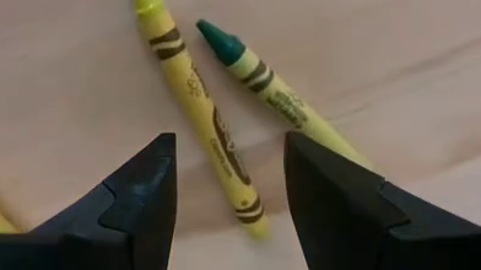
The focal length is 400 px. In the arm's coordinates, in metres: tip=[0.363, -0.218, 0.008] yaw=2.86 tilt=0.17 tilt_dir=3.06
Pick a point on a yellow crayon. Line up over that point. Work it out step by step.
Yellow crayon: at (201, 100)
Where the gripper would land: (226, 138)
Offset right in the picture: about -0.007 m
Offset up in the picture: about 0.013 m
Picture right, in the arm's axes = (cos(yaw), sin(yaw)) = (cos(2.86), sin(2.86)) = (-0.961, 0.278)
Picture up, in the arm's axes = (-sin(yaw), cos(yaw)) = (-0.278, -0.961)
Move = offset right * picture right + offset up * picture up = -0.007 * (-0.961, 0.278) + 0.013 * (-0.278, -0.961) = (0.003, -0.014) m
Target = tip + move = (0.363, -0.218) + (0.003, -0.014) = (0.366, -0.232) m
Distance to move = sqrt(0.003^2 + (-0.014)^2) = 0.014 m
Lined up before the move (within 0.02 m)? 0.014 < 0.02, so yes
